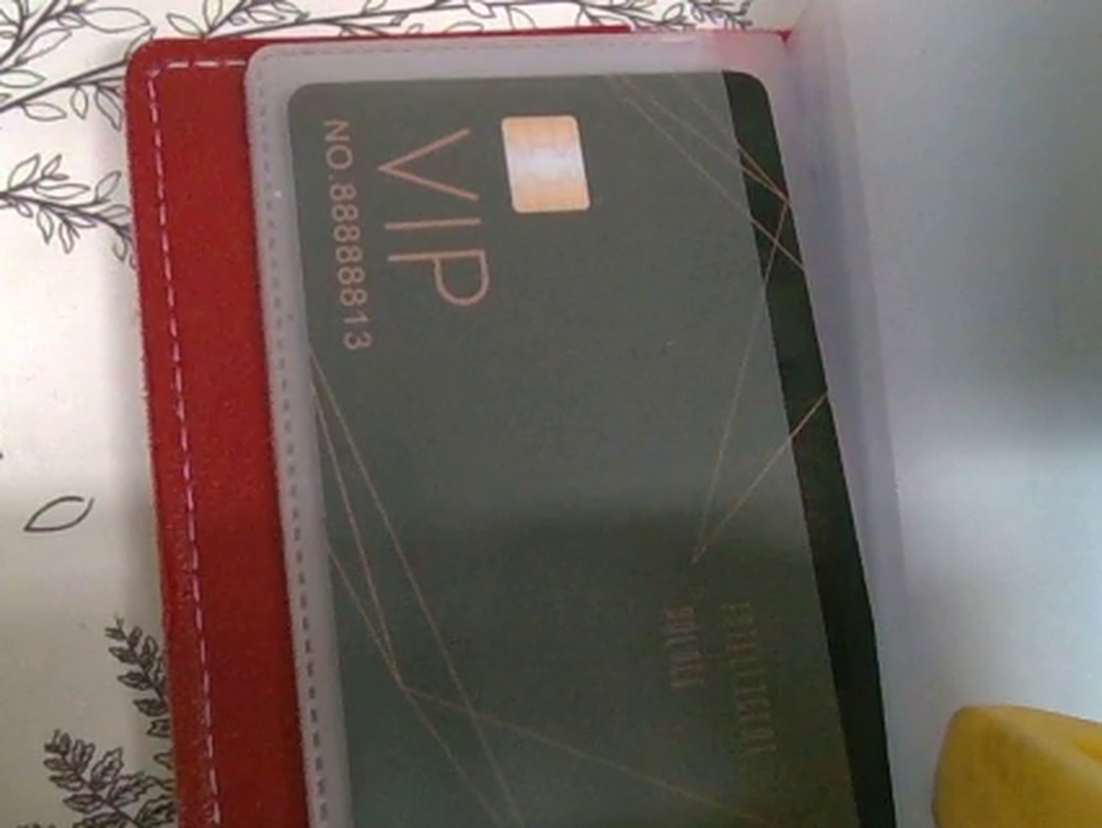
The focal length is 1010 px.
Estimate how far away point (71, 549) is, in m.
0.102
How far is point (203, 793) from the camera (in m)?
0.092
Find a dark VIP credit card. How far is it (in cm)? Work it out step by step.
Pixel: (606, 632)
Edge pixels: (327, 529), (842, 480)
Apparent size = √((842 - 327)² + (529 - 480)²) = 517 px
True size ≈ 5.3 cm
Distance from the camera = focal length × true size / apparent size = 1010 × 5.3 / 517 = 10.4 cm
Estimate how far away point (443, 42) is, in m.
0.112
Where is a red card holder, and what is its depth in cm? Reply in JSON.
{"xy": [244, 813], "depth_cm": 9.1}
